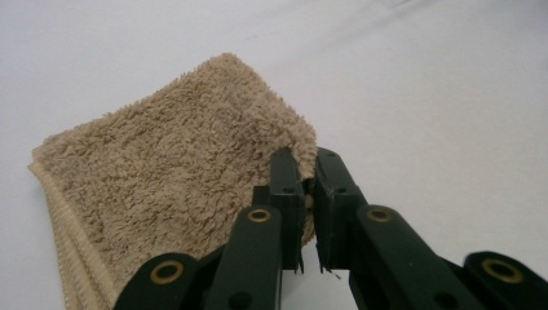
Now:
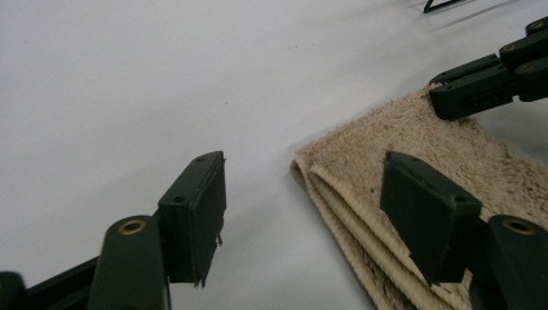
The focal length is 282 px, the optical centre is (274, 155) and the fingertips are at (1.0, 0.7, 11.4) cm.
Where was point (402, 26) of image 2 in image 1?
[367, 5]
